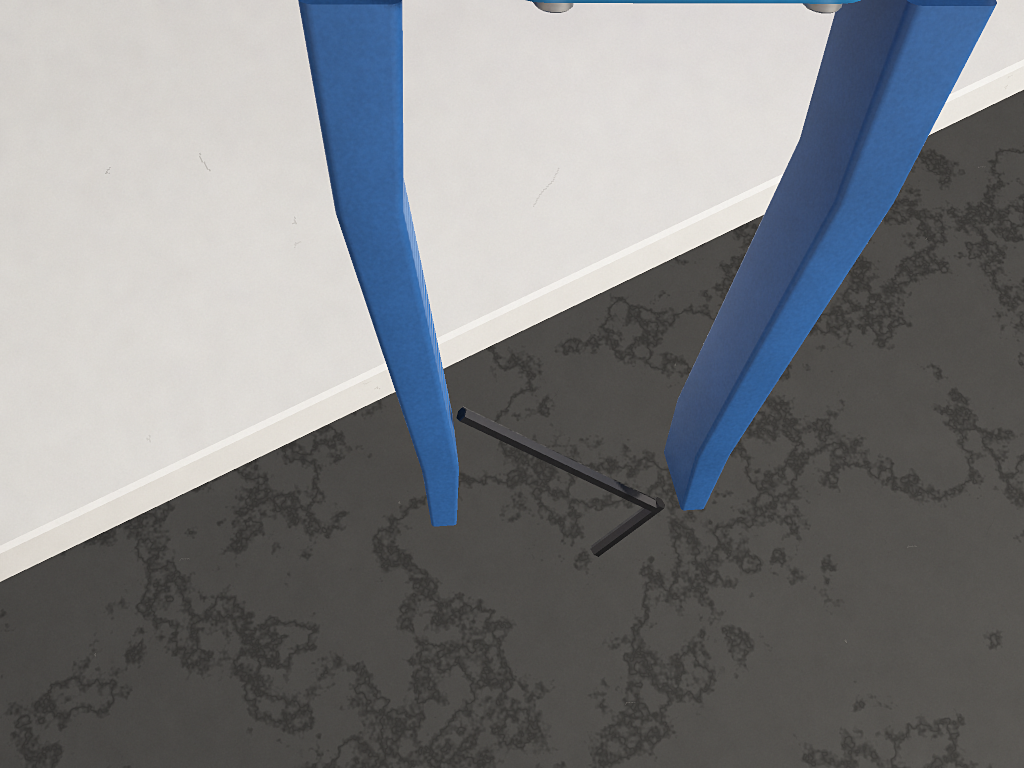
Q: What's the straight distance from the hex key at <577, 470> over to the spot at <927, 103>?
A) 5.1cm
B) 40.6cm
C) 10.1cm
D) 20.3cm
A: C
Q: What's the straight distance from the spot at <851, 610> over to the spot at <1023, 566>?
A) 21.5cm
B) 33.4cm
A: A
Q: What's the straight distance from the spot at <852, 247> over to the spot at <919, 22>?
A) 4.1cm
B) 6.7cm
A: A
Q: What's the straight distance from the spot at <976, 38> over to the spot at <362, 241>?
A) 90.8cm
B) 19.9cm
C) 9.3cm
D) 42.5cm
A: C
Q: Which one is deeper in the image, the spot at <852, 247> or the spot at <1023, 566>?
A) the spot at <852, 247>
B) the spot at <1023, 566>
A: B
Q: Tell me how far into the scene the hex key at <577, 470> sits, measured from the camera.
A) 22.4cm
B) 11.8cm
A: A
